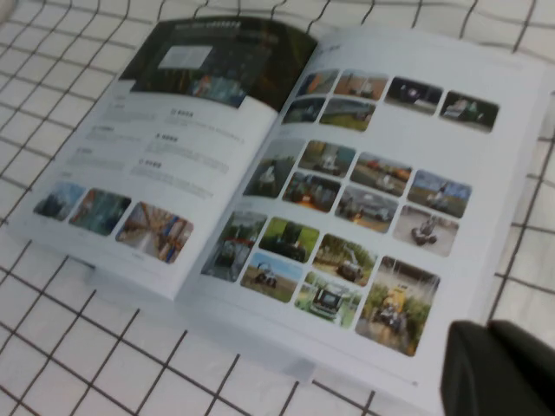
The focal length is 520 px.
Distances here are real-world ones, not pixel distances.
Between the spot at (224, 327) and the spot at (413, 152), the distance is 20.5 cm.
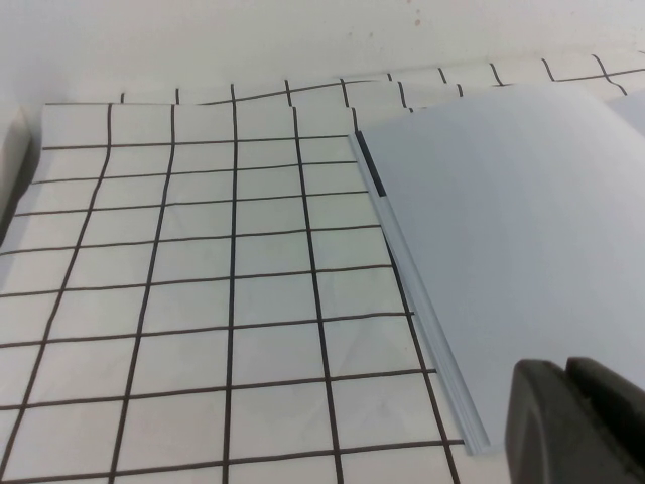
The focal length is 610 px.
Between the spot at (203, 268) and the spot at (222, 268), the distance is 1.1 cm.
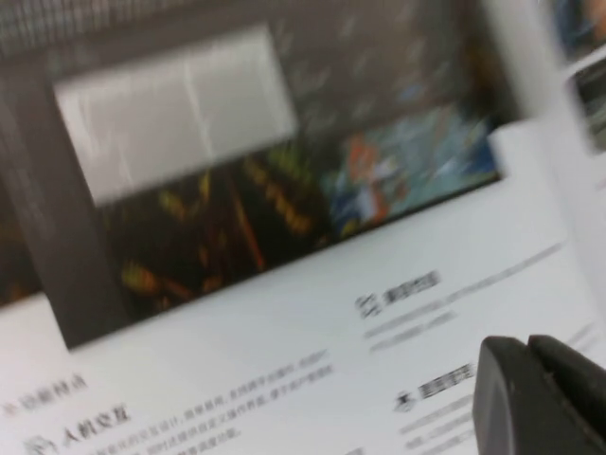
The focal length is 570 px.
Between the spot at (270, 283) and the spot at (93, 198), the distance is 6.0 cm.
